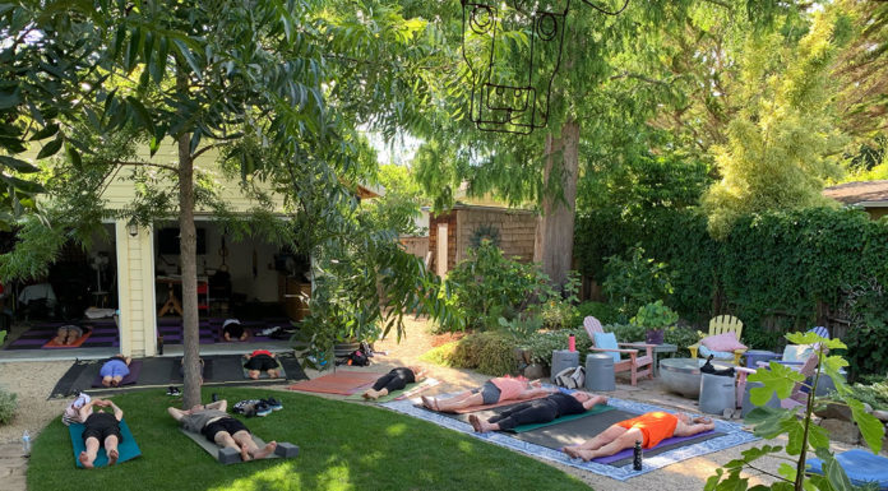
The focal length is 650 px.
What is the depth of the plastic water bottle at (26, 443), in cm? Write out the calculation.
Opposite edges: (25, 430), (28, 456)
Real size ≈ 26.5 cm
Apparent size = √((28 - 25)² + (456 - 430)²) = 26 px
Distance from the camera = focal length · real size / apparent size = 650 · 26.5 / 26 = 662.5 cm
